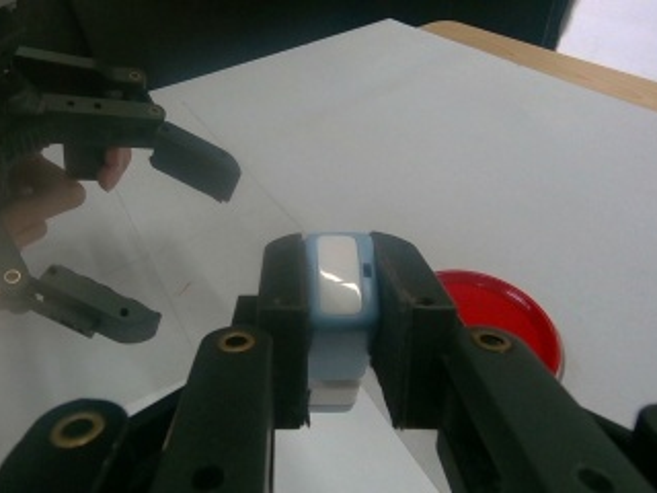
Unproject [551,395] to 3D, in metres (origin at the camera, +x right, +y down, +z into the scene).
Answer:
(0.029, 0.019, 0.060)

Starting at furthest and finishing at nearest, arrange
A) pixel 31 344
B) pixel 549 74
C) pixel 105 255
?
1. pixel 549 74
2. pixel 105 255
3. pixel 31 344

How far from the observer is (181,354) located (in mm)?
220

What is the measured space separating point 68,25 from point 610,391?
1.122m

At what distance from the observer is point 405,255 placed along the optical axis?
0.298 feet

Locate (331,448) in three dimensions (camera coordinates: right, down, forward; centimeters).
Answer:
(0.1, 8.3, 18.4)

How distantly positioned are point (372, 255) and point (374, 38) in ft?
1.607

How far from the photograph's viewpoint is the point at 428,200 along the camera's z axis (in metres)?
0.301

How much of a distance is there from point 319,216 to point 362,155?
7.9 cm

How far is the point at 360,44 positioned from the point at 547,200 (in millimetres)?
309

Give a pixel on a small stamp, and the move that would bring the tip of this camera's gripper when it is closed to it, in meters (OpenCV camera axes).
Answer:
(339, 282), offset (0.001, 0.001, -0.024)

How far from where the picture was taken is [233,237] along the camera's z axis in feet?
0.927

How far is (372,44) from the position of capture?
50.4cm

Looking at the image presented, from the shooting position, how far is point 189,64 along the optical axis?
3.508 feet

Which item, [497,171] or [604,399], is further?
[497,171]

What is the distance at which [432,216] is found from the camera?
0.288 m

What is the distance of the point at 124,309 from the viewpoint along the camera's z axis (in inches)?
5.61

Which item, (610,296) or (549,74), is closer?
(610,296)
